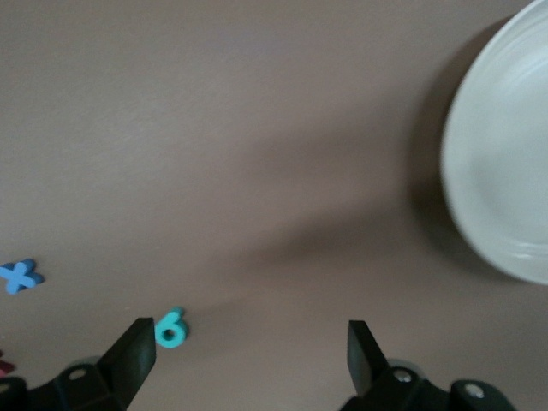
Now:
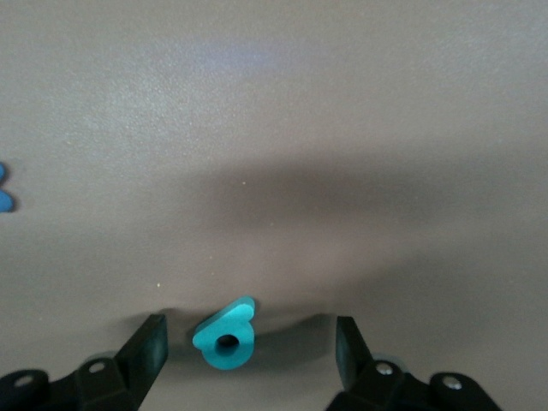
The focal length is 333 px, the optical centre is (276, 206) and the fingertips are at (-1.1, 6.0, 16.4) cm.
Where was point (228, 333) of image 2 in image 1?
[168, 328]
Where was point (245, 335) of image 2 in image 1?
[178, 328]
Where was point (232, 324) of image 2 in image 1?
[169, 323]
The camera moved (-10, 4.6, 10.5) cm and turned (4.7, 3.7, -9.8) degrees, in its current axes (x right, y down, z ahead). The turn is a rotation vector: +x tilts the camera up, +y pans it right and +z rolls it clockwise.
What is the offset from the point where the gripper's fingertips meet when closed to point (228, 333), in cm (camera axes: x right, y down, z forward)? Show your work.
Same point in image 1: (168, 328)
Lens distortion: small
With the camera's turn undone = (168, 328) rotated by (-4.7, -3.7, 9.8) degrees = (117, 340)
Disparity in x = 117 - 228 = -111 px
Pixels from centre = 117 - 276 = -159 px
Depth = (focal length × move right - pixels from centre × move ahead) / disparity = (333 × (-10) - (-159) × 10.5) / (-111) = (-3330 - (-1669.5)) / (-111) = -1660.5 / (-111) = 15.0 cm
Right of the camera = (x - centre x) × depth / focal length = (228 - 276) × 15.0 / 333 = -2.2 cm
Down from the camera = (y - centre y) × depth / focal length = (333 - 206) × 15.0 / 333 = 5.7 cm
From the fingertips = (right, down, depth) - fingertips = (-2.2, 5.7, 15.0) - (-1.1, 6.0, 16.4) = (-1.1, -0.3, -1.4) cm
Is that point where the fingertips would close? yes
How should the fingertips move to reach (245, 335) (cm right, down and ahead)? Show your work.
Same point in image 1: (178, 328)
Lens distortion: small
With the camera's turn undone = (178, 328) rotated by (-4.7, -3.7, 9.8) degrees = (128, 342)
Disparity in x = 128 - 245 = -117 px
Pixels from centre = 128 - 276 = -148 px
Depth = (focal length × move right - pixels from centre × move ahead) / disparity = (333 × (-10) - (-148) × 10.5) / (-117) = (-3330 - (-1554)) / (-117) = -1776 / (-117) = 15.2 cm
Right of the camera = (x - centre x) × depth / focal length = (245 - 276) × 15.2 / 333 = -1.4 cm
Down from the camera = (y - centre y) × depth / focal length = (335 - 206) × 15.2 / 333 = 5.9 cm
From the fingertips = (right, down, depth) - fingertips = (-1.4, 5.9, 15.2) - (-1.1, 6.0, 16.4) = (-0.3, -0.1, -1.2) cm
Is that point where the fingertips would close? yes
